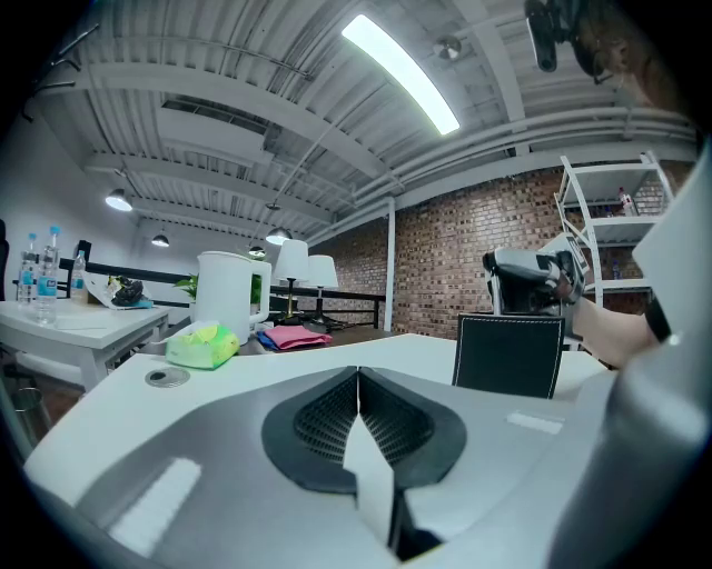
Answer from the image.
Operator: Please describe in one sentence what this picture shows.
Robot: A wide-angle view from a gripper shows a white table holding a kettle, a green and yellow packet, pink fabric-like material and a black stitched object, in a room with a brick wall, lamps and white shelving, with a person partly visible on the right.
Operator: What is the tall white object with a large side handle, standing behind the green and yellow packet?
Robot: An electric kettle
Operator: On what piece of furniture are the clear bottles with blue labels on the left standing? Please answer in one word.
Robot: Table
Operator: Checking: how far is the kettle at (230, 295) from my camera right now in inches? Number only.
Robot: 14
Operator: How far does the kettle at (230, 295) sit from point (306, 369) in inches? Number only.
Robot: 11
